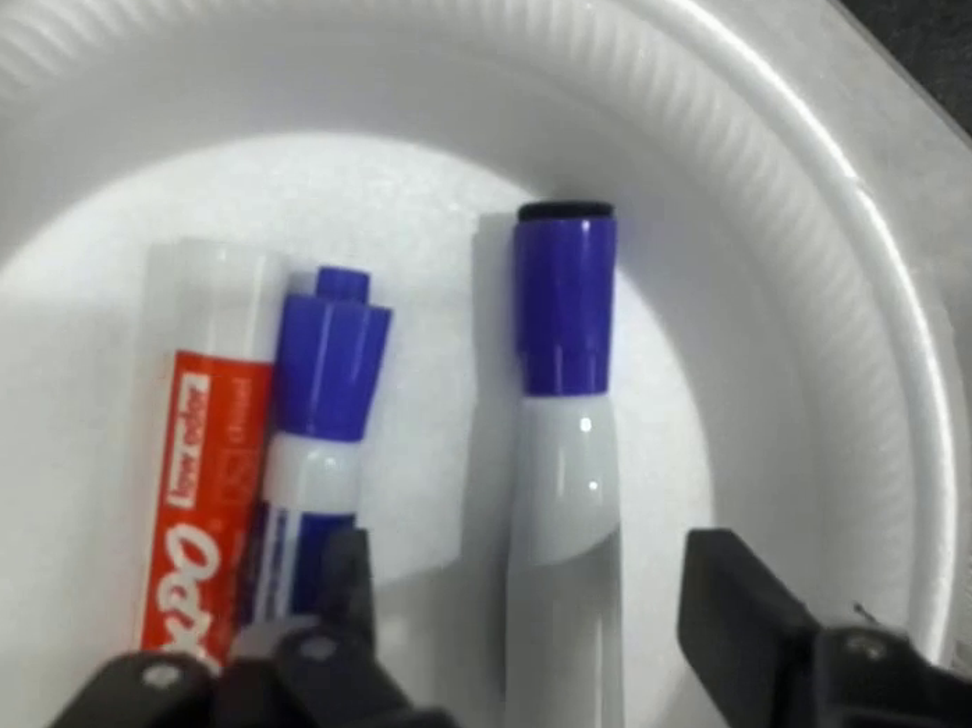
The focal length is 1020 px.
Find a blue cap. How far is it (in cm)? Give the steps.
Location: (561, 230)
Edge pixels: (566, 202), (566, 394)
Span in pixels = 394 − 202 = 192 px
Real span ≈ 3.3 cm
Distance from the camera = focal length × real span ÷ span in pixels = 1020 × 3.3 ÷ 192 = 17.5 cm
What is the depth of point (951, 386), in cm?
17.5
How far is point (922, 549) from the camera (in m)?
0.180
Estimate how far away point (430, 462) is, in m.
0.188
